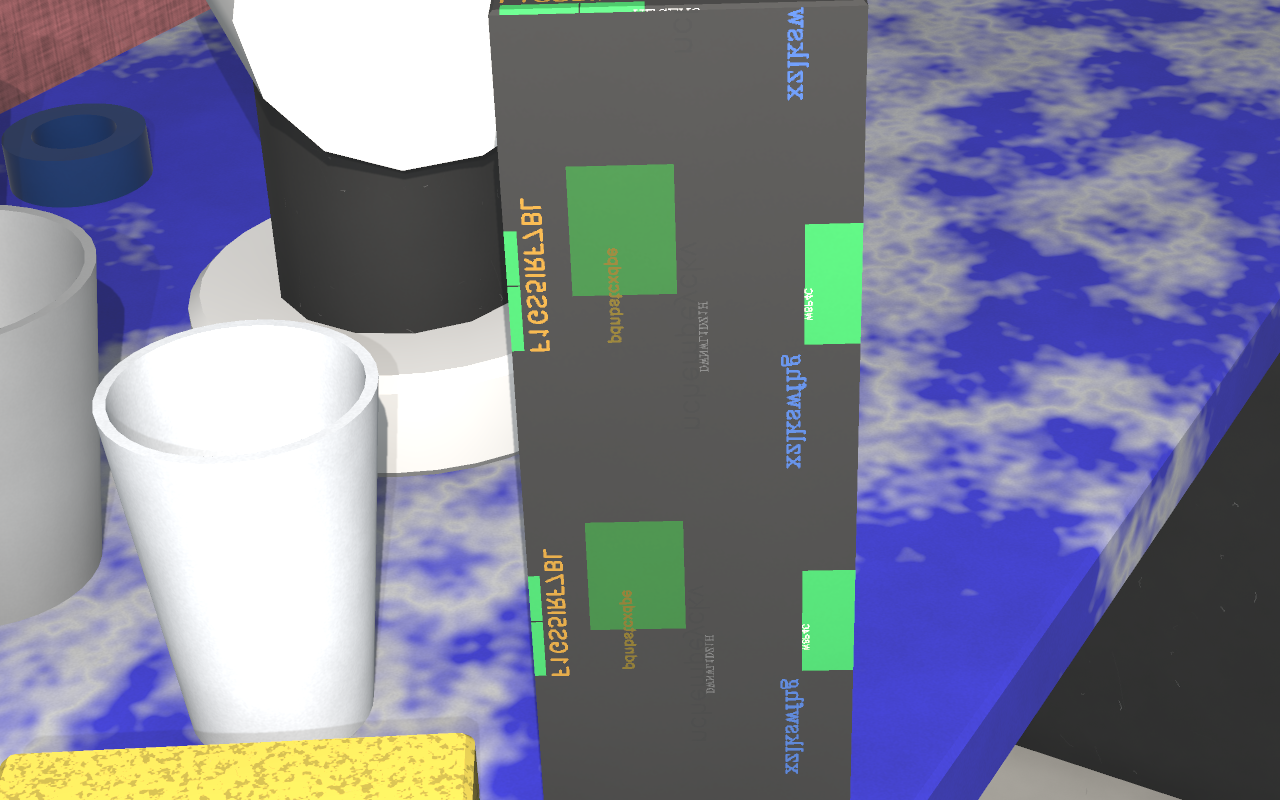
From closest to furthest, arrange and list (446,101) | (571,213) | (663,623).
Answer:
(571,213), (663,623), (446,101)

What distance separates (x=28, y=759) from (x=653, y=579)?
15.5 centimetres

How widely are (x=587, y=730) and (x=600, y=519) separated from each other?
0.189 feet

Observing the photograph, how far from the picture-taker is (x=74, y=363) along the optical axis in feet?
1.871

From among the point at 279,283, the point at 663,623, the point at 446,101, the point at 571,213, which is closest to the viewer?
the point at 571,213

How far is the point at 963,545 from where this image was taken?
613mm

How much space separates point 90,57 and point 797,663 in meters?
0.867

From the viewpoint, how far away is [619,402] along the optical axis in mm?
451

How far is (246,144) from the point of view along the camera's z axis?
865 millimetres

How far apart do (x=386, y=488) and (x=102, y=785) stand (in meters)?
0.168

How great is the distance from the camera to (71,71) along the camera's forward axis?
1.230 meters

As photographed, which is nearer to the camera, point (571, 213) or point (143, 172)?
point (571, 213)

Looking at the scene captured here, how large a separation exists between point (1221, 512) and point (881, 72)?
650 millimetres

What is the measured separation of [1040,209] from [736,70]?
40.0 cm

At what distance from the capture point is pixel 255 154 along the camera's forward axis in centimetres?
85.7

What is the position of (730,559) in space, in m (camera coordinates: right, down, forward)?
(0.019, 0.034, 0.471)

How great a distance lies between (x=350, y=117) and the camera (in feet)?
1.958

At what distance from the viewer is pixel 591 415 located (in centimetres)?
45.3

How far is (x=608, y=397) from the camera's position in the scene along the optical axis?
45.1 cm

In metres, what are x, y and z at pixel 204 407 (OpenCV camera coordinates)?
(-0.108, 0.002, 0.544)

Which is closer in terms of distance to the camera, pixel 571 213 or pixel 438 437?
pixel 571 213

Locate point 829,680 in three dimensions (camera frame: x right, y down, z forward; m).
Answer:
(0.042, 0.062, 0.488)
